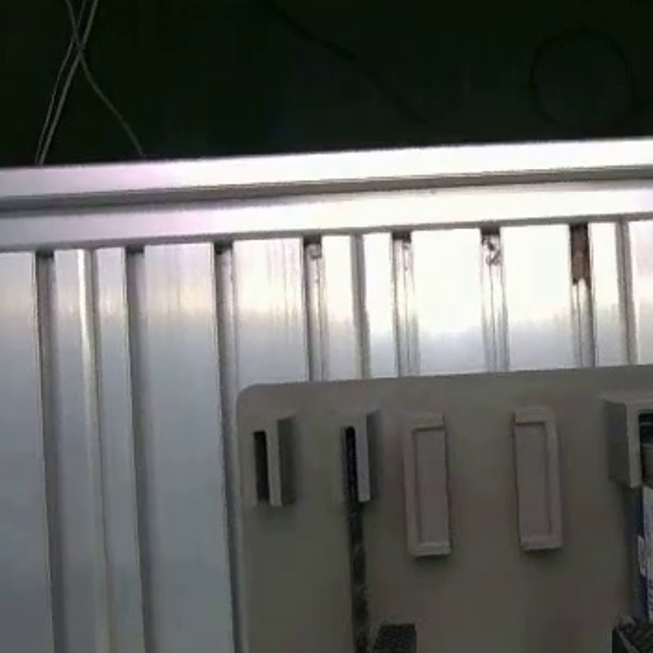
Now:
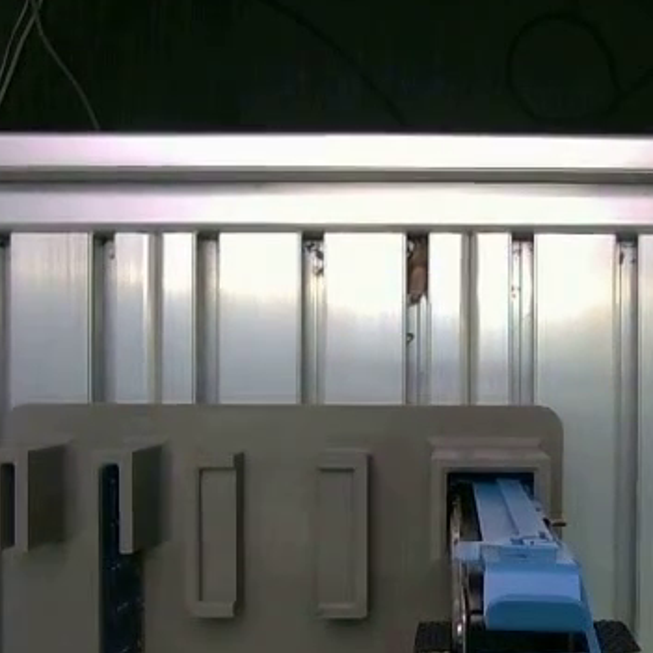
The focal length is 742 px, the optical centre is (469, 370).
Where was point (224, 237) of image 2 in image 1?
[415, 235]
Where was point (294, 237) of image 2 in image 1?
[475, 232]
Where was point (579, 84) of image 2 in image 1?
[601, 93]
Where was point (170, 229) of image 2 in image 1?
[369, 231]
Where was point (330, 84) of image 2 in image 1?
[364, 106]
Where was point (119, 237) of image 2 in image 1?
[326, 240]
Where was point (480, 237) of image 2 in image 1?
[631, 224]
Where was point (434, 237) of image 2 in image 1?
[592, 226]
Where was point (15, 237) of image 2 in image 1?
[237, 244]
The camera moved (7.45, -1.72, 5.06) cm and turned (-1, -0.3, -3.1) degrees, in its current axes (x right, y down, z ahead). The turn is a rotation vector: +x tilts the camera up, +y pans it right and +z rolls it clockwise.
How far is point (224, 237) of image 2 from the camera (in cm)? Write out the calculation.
Match in image 1: (415, 235)
Lens distortion: small
Without the rotation = (415, 235) rotated by (1, 0.3, 3.1) degrees = (426, 219)
Shift in x = 426 − 224 = 202 px
Pixels from centre = 426 − 469 = -43 px
Depth = (focal length × move right − pixels from centre × move ahead) / shift = (742 × 7.45 − (-43) × 5.06) / 202 = (5527.9 − (-217.58)) / 202 = 5745.48 / 202 = 28.4 cm
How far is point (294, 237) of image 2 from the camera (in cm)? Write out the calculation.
Match in image 1: (475, 232)
Lens distortion: small
Without the rotation = (475, 232) rotated by (1, 0.3, 3.1) degrees = (487, 219)
Shift in x = 487 − 294 = 193 px
Pixels from centre = 487 − 469 = 18 px
Depth = (focal length × move right − pixels from centre × move ahead) / shift = (742 × 7.45 − 18 × 5.06) / 193 = (5527.9 − 91.08) / 193 = 5436.82 / 193 = 28.2 cm
